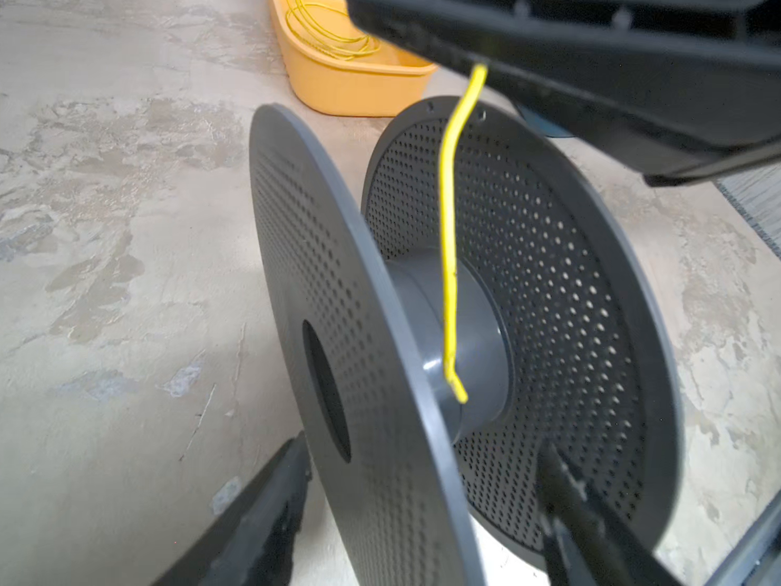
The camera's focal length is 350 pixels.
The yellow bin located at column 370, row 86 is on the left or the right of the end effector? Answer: left
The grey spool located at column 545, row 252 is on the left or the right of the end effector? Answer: right
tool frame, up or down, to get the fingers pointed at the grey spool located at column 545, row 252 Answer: up
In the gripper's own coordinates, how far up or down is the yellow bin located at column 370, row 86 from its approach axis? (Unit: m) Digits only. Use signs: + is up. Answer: 0.074
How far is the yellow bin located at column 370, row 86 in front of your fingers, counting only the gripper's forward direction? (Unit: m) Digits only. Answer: 0.317
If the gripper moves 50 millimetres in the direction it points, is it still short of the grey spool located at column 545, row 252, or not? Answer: Nope.
